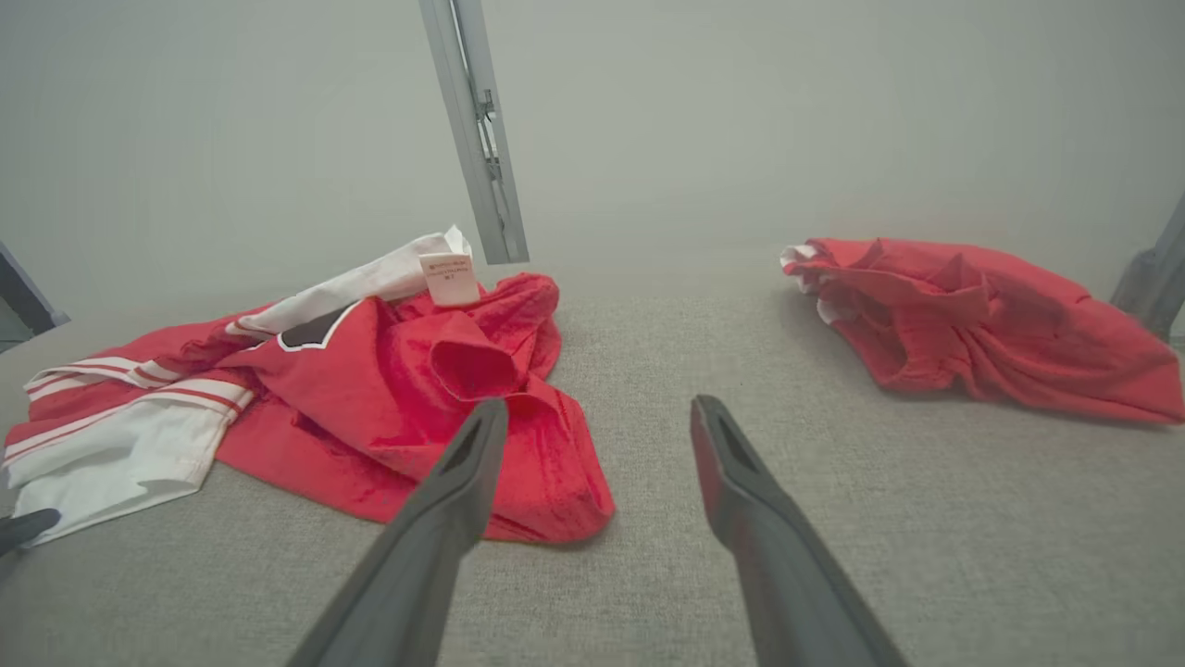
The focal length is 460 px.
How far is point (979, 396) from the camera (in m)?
0.223
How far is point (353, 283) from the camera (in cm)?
25.3
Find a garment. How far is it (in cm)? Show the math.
Pixel: (948, 313)
Opposite edges: (975, 397), (994, 251)
Size in pixels = √((994 - 975)² + (397 - 251)²) = 147 px
Actual size ≈ 7.1 cm
Depth = focal length · actual size / size in pixels = 460 · 7.1 / 147 = 22.2 cm
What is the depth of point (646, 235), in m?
0.736
